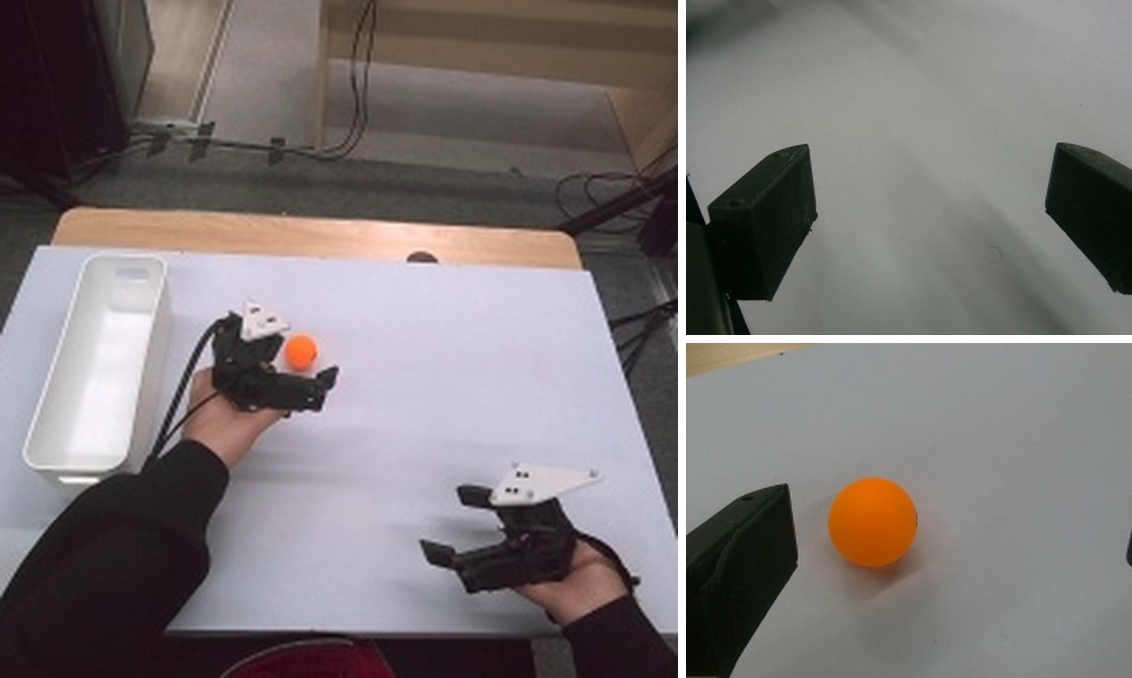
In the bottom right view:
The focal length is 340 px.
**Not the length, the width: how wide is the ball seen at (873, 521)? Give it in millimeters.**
Around 39 mm.

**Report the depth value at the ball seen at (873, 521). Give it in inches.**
Around 5.6 in.

